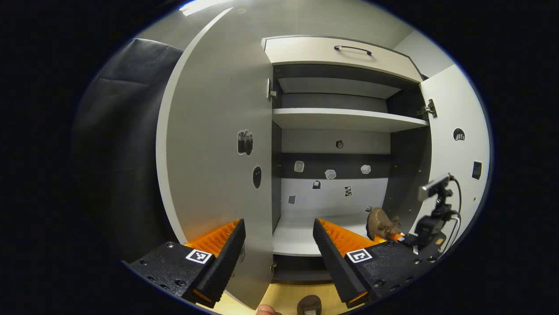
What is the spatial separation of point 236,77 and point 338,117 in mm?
282

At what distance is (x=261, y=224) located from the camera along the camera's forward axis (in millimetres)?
254

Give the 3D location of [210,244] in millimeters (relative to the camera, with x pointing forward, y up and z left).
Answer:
(85, -80, 56)

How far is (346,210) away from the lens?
55.2 centimetres

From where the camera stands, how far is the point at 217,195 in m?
0.130

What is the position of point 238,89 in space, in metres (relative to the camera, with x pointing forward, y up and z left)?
(0.167, 0.104, 0.055)

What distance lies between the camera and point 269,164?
31.7 cm

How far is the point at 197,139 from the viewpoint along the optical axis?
10.4 cm

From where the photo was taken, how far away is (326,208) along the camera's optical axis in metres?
0.573

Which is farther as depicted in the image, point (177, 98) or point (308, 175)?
point (308, 175)

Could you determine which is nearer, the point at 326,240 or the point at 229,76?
the point at 326,240

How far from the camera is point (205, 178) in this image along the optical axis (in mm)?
114

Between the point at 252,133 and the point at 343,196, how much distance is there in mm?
519

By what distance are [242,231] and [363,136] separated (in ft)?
1.909

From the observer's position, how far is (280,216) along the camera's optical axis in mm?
593

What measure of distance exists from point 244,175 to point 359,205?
1.902 feet

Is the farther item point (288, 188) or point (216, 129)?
point (288, 188)
